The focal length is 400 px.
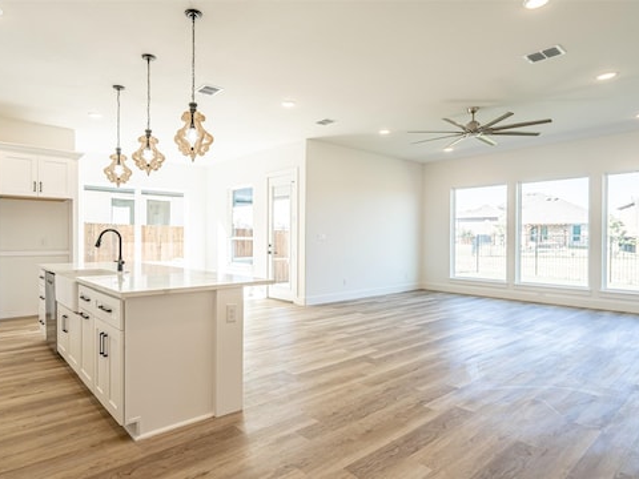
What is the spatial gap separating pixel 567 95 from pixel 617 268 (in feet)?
11.8

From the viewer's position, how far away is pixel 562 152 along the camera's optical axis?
296 inches

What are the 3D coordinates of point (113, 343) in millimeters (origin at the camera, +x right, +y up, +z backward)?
(-1267, -644, -2338)

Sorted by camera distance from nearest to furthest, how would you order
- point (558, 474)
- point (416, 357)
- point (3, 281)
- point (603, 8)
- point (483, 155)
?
1. point (558, 474)
2. point (603, 8)
3. point (416, 357)
4. point (3, 281)
5. point (483, 155)

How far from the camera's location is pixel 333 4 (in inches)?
114

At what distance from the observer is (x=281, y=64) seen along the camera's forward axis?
3.84 m

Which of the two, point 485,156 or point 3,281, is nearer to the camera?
point 3,281

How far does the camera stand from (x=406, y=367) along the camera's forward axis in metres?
3.76

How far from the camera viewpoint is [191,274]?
124 inches

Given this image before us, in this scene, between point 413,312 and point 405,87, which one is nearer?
point 405,87

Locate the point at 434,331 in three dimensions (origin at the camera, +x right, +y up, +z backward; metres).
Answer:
(1.43, -1.16, -5.18)

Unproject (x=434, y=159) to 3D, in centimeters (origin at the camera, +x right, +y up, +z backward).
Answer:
(246, 175, -894)

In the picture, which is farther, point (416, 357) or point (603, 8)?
point (416, 357)

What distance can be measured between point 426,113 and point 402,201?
343cm

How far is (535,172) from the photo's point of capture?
781cm

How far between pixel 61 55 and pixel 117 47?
23.2 inches

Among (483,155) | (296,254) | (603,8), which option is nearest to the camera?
(603,8)

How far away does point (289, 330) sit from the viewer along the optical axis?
506cm

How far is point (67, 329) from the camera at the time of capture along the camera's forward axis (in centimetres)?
329

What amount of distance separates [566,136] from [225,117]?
5.69 m

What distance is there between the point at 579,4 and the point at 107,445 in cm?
431

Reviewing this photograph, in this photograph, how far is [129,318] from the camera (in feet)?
7.33

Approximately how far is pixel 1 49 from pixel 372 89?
3663mm
